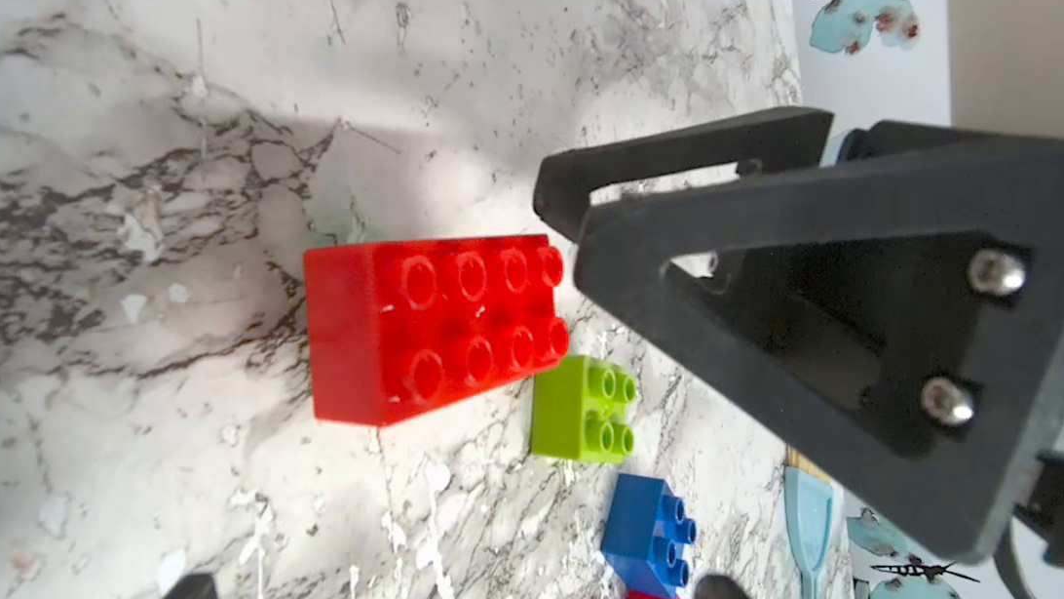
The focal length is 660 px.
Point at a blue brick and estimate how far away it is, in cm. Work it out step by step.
Location: (647, 527)
Opposite edges: (638, 591), (664, 482)
Apparent size = sqrt((664 - 638)^2 + (591 - 482)^2) = 112 px
Physical size: about 4.2 cm
Distance = focal length * physical size / apparent size = 660 * 4.2 / 112 = 24.8 cm
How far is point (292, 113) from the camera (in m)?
0.159
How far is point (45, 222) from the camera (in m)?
0.115
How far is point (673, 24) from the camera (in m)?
0.367
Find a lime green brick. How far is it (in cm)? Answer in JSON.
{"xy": [582, 393], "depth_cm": 21.1}
